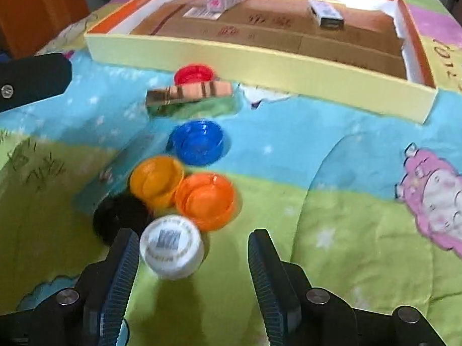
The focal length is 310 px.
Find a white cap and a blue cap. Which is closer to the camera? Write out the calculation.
White cap: at (171, 248), depth ≈ 13.8 cm
Blue cap: at (197, 142), depth ≈ 19.3 cm
Depths: 13.8 < 19.3
Closer: white cap
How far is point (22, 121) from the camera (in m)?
0.24
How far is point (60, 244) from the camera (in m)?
0.16
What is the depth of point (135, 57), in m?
0.26
